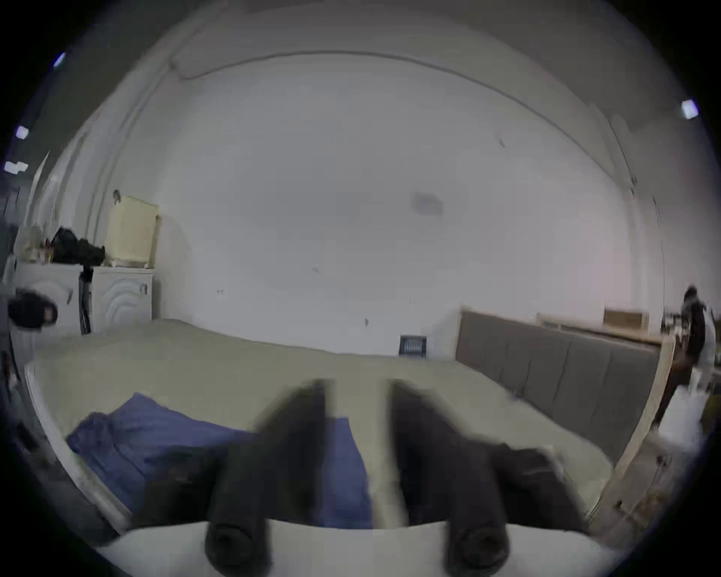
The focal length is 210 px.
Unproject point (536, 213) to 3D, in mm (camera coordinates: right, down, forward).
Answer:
(1555, -665, 1396)

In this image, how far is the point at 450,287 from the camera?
4.328ft

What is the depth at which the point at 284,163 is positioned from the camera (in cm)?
122.4

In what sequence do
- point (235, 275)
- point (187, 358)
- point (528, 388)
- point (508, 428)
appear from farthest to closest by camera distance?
point (235, 275) > point (187, 358) > point (528, 388) > point (508, 428)

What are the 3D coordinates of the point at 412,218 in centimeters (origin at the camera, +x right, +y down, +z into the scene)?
(33.6, -45.6, 130.1)

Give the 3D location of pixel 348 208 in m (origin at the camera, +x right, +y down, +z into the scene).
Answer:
(-0.074, -0.499, 1.267)

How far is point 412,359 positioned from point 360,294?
1.656 feet

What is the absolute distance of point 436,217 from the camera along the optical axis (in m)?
1.31

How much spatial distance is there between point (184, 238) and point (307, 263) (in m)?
0.99

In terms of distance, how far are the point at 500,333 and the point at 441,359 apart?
555 millimetres

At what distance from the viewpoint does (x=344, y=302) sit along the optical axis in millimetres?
1266

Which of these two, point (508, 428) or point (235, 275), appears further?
point (235, 275)

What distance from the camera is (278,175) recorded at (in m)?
1.22

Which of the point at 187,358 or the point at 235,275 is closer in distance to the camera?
the point at 187,358

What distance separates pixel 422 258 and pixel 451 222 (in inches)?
13.31

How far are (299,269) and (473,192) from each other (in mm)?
1351

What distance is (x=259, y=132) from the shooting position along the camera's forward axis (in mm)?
1197

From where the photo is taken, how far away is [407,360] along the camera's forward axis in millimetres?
1205

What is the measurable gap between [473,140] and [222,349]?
91.07 inches

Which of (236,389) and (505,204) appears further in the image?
(505,204)

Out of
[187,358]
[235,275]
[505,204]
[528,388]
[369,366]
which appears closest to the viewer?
[528,388]

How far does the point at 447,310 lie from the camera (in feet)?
4.32

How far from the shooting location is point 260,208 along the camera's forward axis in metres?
1.22
